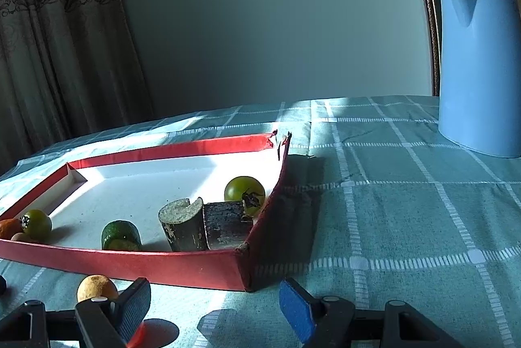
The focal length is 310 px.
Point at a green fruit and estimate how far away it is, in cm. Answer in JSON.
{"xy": [118, 234], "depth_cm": 22.8}
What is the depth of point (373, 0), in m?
0.703
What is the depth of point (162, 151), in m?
0.370
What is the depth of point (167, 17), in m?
1.104
